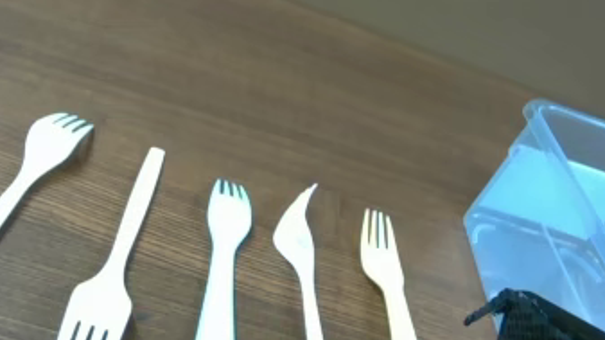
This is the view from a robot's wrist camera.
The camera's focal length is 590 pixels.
[request] Given the gripper's current pointing direction, how far ahead of the fingertips is the white plastic fork at pixel column 56, row 132? I need it in centimetres. Roughly is fine. Don't use digits.
[reply] Twenty-two centimetres.
[request] Looking at the image, does the white plastic fork at pixel column 56, row 132 sit to the right of the end effector? True or false?
[reply] False.
